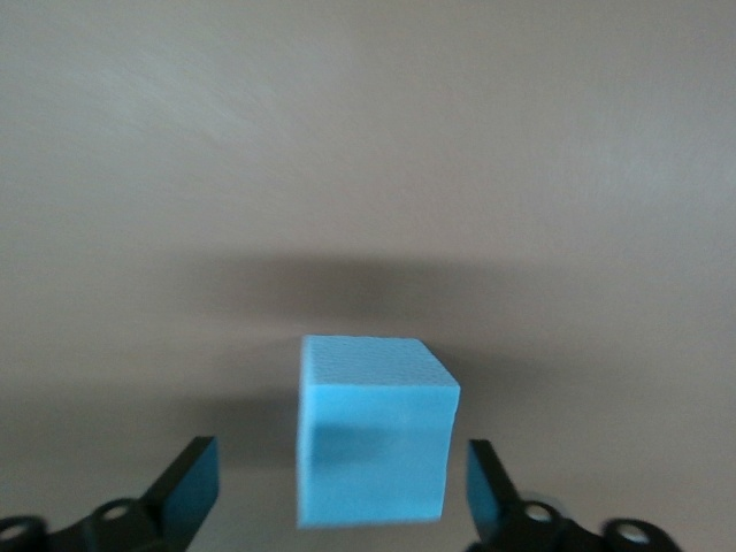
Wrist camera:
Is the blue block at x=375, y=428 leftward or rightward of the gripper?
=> right
